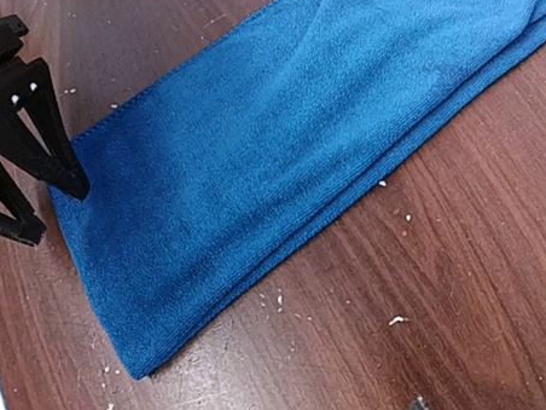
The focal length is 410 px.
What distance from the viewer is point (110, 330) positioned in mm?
198

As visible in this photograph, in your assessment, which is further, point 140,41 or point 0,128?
point 140,41

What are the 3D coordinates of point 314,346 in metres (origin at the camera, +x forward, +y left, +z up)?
(0.180, -0.018, -0.065)

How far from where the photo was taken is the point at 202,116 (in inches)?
8.98

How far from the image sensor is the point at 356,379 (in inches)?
6.71

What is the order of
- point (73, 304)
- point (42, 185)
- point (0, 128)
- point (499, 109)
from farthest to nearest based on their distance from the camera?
point (42, 185) → point (73, 304) → point (499, 109) → point (0, 128)

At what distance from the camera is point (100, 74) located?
273 millimetres

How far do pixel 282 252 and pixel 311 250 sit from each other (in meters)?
0.014

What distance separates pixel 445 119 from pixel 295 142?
3.09 inches

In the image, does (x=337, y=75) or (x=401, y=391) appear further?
(x=337, y=75)

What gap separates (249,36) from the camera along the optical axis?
24.2 centimetres

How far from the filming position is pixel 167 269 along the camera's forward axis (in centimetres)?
20.1

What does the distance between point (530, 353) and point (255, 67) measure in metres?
0.211

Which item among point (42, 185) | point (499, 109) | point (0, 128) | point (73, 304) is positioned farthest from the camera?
point (42, 185)

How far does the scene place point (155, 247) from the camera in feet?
0.675

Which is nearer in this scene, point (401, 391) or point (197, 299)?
point (401, 391)

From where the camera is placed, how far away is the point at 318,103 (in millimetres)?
206

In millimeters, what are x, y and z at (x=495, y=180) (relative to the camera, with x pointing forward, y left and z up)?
(182, -110, 13)

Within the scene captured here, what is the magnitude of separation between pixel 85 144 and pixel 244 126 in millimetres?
111

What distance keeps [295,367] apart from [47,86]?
19.2cm

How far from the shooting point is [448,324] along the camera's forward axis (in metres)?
0.168

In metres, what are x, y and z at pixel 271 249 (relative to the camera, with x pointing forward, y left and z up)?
(0.194, 0.001, -0.021)
